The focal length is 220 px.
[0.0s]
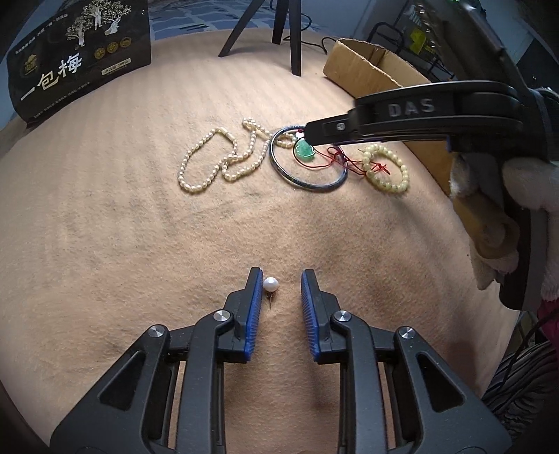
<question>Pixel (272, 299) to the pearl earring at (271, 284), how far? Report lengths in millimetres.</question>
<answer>~10 mm</answer>
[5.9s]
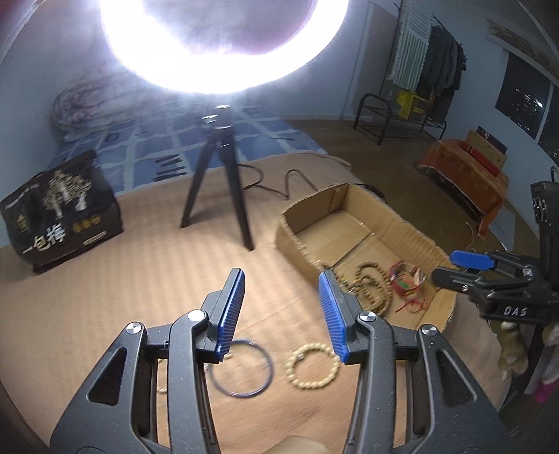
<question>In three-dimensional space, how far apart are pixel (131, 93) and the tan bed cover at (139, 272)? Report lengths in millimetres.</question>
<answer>Around 816 mm, point to point.</answer>
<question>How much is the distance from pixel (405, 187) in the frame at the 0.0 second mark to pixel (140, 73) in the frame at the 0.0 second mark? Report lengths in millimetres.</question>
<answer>Straight line: 359 mm.</answer>
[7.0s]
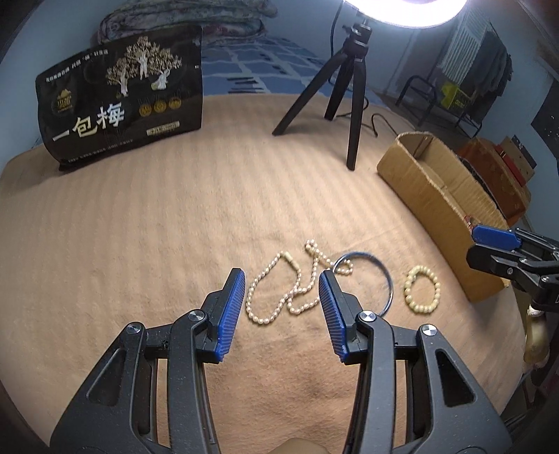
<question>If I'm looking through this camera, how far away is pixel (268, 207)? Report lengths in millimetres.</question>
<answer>Roughly 216 mm from the viewpoint.</answer>
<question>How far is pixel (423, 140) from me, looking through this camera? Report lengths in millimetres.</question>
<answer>303 mm or so.</answer>
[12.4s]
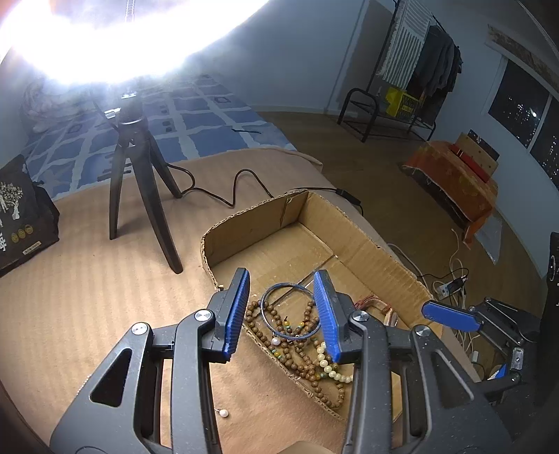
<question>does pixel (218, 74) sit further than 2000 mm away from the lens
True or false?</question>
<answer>false</answer>
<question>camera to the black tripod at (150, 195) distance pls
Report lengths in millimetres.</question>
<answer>About 189 mm.</answer>
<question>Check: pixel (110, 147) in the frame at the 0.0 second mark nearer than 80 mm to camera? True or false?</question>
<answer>false</answer>
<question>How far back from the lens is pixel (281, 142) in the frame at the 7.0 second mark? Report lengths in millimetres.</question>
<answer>I'd estimate 284 mm.</answer>
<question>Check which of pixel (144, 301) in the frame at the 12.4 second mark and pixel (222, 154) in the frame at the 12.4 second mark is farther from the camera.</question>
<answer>Probably pixel (222, 154) in the frame at the 12.4 second mark.</answer>
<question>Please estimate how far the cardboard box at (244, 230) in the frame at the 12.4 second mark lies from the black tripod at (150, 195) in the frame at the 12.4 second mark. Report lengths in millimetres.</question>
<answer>Close to 114 mm.</answer>
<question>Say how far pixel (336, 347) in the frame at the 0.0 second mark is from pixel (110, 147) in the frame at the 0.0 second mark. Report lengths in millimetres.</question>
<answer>approx 220 mm</answer>
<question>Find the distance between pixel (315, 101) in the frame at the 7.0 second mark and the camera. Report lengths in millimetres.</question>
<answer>The depth is 390 mm.</answer>
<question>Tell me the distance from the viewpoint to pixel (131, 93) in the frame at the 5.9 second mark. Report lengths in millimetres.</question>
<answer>Estimated at 617 mm.</answer>
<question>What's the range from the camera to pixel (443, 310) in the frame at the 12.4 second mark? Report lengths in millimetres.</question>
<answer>Around 131 mm.</answer>
